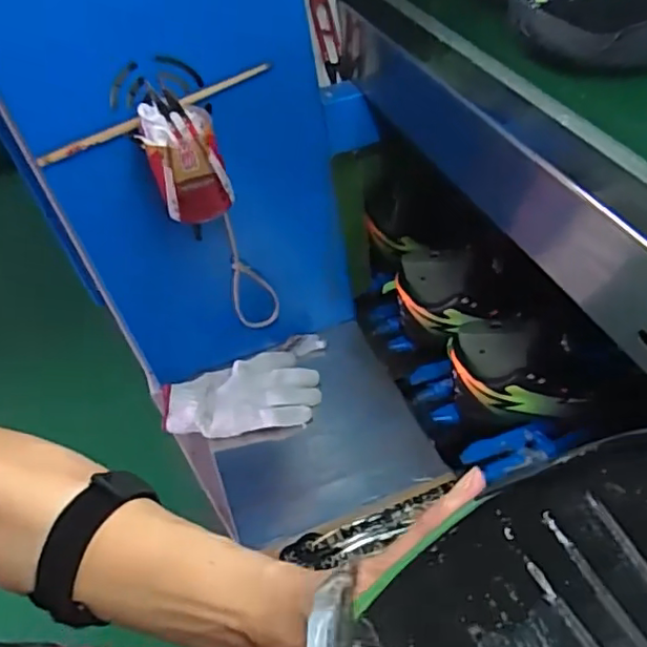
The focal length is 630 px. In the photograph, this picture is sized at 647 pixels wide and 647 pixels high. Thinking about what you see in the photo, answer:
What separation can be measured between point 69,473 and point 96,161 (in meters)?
0.387

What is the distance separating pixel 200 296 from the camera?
778 mm

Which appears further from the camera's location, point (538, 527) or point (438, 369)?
point (438, 369)

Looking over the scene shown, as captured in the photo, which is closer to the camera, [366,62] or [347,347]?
[366,62]

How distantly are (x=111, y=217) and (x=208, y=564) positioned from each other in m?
0.471

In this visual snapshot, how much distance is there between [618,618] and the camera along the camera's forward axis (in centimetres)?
21.5

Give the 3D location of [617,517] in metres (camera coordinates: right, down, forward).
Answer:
(0.111, 0.073, 0.227)

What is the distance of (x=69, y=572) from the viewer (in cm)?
33.1

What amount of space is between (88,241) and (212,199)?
6.66 inches

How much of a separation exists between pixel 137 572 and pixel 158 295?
0.490 meters

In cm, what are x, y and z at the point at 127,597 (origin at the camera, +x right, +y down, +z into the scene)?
(-9.5, 13.4, 31.1)

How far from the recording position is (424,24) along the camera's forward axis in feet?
1.929

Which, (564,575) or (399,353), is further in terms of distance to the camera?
(399,353)

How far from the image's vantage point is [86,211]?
2.241ft

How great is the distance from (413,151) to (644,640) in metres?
0.690

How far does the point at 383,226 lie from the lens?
3.015 feet

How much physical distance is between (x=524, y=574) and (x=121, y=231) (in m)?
0.585

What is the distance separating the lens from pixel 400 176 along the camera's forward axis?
2.821 ft

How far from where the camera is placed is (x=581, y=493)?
9.27 inches

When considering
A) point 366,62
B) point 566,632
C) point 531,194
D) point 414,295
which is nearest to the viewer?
point 566,632

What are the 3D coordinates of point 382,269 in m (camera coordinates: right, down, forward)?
(0.089, -0.079, 0.946)

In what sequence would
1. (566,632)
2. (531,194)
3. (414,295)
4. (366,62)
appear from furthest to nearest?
(414,295)
(366,62)
(531,194)
(566,632)

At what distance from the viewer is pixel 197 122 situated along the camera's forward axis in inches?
24.31
